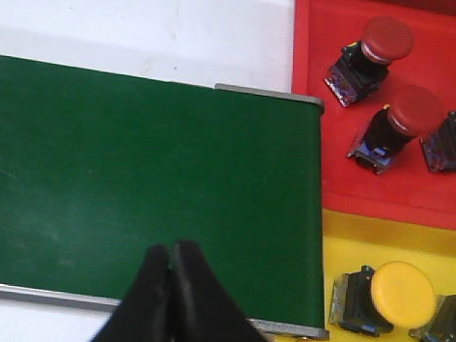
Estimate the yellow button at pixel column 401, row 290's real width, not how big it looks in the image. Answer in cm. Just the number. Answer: 3.7
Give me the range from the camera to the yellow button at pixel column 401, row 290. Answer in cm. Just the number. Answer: 27.9
